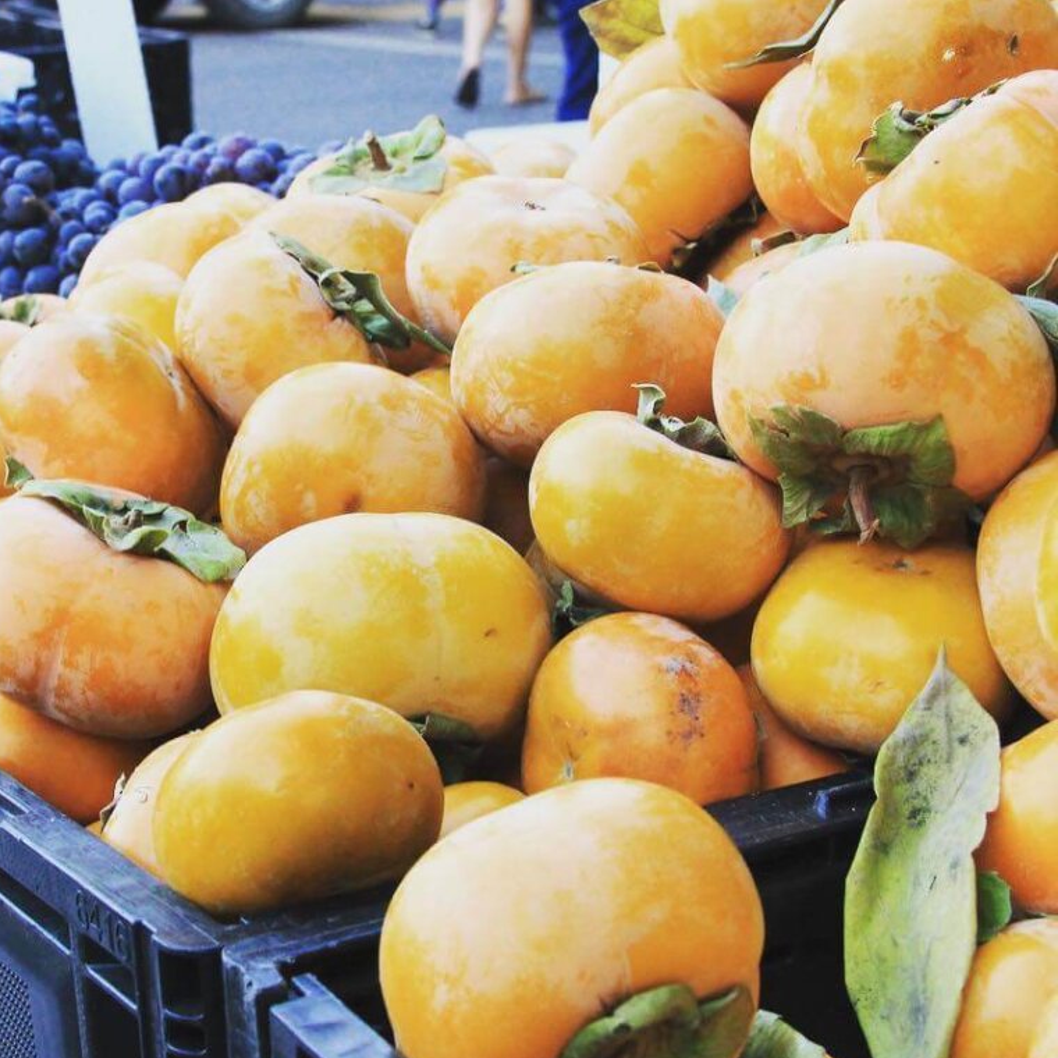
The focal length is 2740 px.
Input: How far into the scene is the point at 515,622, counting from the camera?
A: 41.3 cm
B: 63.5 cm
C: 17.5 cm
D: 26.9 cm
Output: B
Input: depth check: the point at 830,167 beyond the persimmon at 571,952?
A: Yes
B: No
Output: A
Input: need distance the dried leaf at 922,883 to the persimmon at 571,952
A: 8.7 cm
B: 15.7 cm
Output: A
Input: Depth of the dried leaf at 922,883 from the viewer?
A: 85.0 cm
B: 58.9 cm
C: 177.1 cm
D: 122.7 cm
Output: B
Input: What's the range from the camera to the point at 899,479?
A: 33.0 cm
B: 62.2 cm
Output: B
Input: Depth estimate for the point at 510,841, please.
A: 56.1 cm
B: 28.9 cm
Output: A
